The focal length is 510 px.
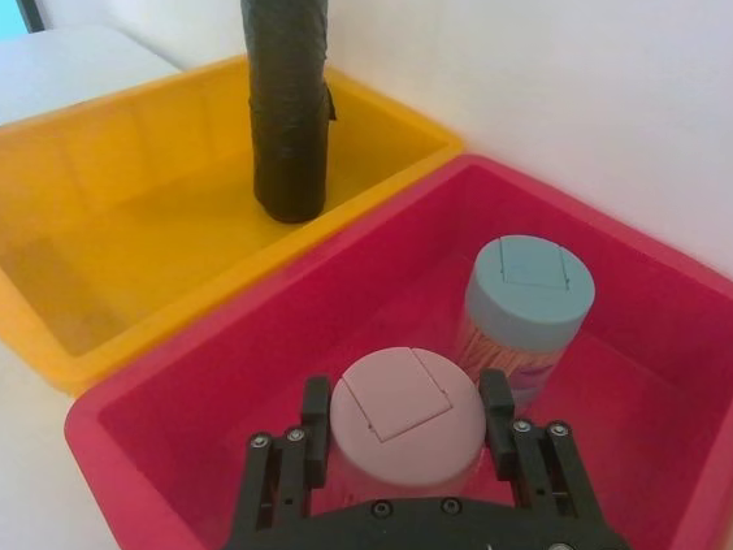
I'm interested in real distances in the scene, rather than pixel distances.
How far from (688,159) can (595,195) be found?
0.049 meters

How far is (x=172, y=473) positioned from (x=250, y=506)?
4.15 inches

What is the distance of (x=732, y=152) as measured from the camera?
0.724ft

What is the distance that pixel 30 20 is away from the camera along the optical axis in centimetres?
70.8

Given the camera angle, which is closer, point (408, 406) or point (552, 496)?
point (552, 496)

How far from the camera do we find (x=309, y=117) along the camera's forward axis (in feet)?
0.953

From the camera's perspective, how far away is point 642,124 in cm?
24.1

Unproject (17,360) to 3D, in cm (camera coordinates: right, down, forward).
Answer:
(-17.7, 4.4, 26.1)

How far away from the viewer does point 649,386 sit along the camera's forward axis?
0.259 m

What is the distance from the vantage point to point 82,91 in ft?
1.491

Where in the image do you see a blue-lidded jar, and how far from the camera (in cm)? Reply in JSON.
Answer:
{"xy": [527, 307], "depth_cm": 19.2}

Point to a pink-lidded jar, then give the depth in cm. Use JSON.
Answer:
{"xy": [403, 418], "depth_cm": 15.8}

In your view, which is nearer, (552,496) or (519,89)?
(552,496)

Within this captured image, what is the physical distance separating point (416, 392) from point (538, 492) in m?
0.048

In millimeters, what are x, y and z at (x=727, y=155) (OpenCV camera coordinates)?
(161, -53, 222)

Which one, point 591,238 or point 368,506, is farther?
point 591,238

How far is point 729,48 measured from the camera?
0.202 m

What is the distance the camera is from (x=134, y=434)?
7.23 inches

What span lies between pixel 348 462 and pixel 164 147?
10.61 inches
